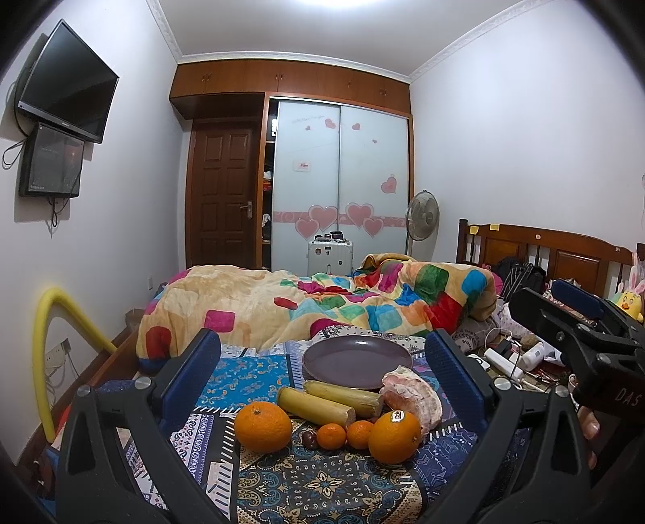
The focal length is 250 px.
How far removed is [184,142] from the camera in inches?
93.44

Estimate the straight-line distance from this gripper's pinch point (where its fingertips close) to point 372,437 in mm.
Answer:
168

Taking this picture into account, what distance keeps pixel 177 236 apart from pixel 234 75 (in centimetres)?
188.2

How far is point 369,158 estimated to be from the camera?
7.493ft

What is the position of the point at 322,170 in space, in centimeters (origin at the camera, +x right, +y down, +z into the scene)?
(-0.9, -83.9, 222.4)

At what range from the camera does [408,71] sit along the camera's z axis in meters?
2.02

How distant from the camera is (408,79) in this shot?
214.8cm

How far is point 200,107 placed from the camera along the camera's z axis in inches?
81.47

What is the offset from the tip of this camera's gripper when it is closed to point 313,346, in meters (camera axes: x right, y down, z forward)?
(-0.020, 0.135, 0.332)

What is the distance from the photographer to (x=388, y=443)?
0.19 metres

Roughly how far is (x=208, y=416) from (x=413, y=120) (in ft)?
9.49

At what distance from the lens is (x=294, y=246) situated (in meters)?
2.27

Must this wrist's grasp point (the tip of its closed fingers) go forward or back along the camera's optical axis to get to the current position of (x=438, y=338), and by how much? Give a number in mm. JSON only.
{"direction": "back", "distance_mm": 28}

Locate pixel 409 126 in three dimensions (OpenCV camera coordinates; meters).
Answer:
(0.942, -1.452, 2.304)

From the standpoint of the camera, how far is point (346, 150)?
2233 millimetres

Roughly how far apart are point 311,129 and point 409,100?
121.2cm

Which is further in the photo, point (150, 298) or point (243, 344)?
point (150, 298)

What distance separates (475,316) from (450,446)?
76.1 cm

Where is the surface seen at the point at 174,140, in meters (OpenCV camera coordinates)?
(-1.616, -1.295, 2.109)

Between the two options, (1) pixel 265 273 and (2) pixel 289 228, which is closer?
(1) pixel 265 273

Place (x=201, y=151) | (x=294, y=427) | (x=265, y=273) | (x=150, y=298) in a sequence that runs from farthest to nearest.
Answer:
(x=201, y=151), (x=150, y=298), (x=265, y=273), (x=294, y=427)

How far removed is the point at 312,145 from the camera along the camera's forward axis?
2166 millimetres

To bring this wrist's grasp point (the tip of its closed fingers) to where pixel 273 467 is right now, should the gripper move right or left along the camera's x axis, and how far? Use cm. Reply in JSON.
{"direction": "left", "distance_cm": 5.3}

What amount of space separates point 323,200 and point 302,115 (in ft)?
2.88

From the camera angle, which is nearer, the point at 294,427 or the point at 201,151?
the point at 294,427

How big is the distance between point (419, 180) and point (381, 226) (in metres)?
0.63

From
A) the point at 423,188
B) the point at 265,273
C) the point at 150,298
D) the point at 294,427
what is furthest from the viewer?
the point at 423,188
